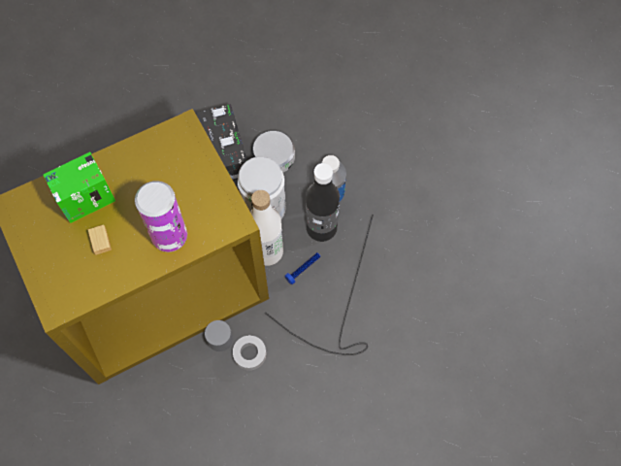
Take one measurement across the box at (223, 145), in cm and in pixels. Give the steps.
Real span: about 14.5 cm
Edges: (213, 108), (233, 179)
Apparent span = sqrt((233 - 213)^2 + (179 - 108)^2) = 74 px
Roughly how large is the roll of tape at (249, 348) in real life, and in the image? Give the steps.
Real span: about 5.9 cm
Edges: (249, 336), (249, 369)
Apparent span = 369 - 336 = 33 px
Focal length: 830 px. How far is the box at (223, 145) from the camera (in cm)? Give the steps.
Depth = focal length * real span / apparent span = 830 * 14.5 / 74 = 162.6 cm
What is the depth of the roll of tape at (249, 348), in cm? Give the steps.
Depth = focal length * real span / apparent span = 830 * 5.9 / 33 = 148.4 cm
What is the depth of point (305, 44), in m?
1.761
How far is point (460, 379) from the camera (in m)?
1.479
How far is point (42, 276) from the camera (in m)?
1.211
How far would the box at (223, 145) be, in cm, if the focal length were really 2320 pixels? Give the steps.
Depth = focal length * real span / apparent span = 2320 * 14.5 / 74 = 454.6 cm
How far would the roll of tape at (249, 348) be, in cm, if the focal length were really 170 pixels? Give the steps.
Depth = focal length * real span / apparent span = 170 * 5.9 / 33 = 30.4 cm
